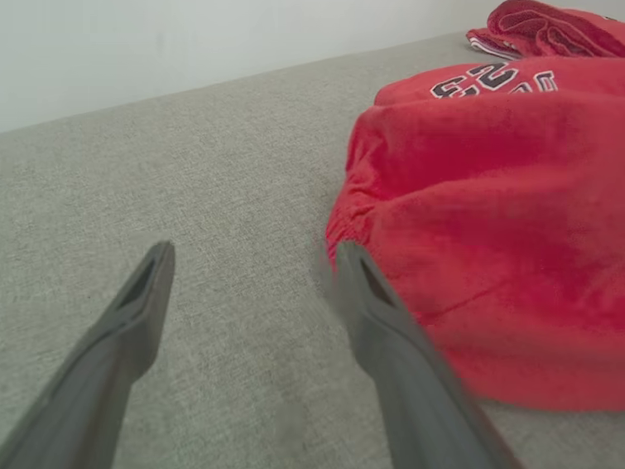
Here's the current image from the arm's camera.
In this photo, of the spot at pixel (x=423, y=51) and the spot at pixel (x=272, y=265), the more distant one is the spot at pixel (x=423, y=51).
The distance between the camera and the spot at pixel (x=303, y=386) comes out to 5.7 in.
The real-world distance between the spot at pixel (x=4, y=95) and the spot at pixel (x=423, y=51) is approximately 16.5 in.
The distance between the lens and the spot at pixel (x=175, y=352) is 5.7 in.
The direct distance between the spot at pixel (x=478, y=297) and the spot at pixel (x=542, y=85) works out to 4.3 in.
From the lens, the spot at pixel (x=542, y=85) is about 7.5 in away.
